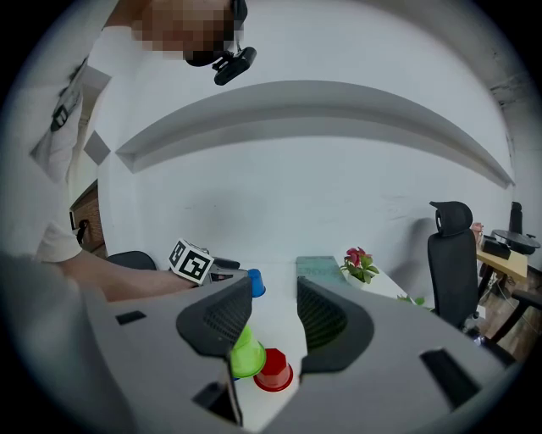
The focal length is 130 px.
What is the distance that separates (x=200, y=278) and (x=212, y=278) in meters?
0.040

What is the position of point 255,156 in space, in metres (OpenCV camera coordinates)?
(-0.085, -0.259, 0.526)

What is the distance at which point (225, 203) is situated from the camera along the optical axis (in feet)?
1.894

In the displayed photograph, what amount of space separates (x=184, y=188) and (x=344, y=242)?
84.6cm

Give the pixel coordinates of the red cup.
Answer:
(274, 370)

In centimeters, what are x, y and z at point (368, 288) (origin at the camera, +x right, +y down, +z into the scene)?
(32.4, 25.1, 35.0)

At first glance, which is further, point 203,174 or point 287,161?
point 203,174

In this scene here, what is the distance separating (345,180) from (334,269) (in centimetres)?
36.6

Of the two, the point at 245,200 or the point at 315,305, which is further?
the point at 245,200

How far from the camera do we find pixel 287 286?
1.383ft

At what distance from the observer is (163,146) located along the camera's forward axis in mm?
564

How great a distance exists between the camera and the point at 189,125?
512 millimetres

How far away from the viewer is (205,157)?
1.806ft

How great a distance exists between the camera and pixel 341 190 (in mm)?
508

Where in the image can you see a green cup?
(246,356)

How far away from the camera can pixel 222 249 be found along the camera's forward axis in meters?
0.620

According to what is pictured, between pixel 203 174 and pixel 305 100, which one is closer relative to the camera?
pixel 305 100

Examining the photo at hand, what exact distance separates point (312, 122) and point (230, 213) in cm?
55.0

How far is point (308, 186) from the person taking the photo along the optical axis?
522 millimetres
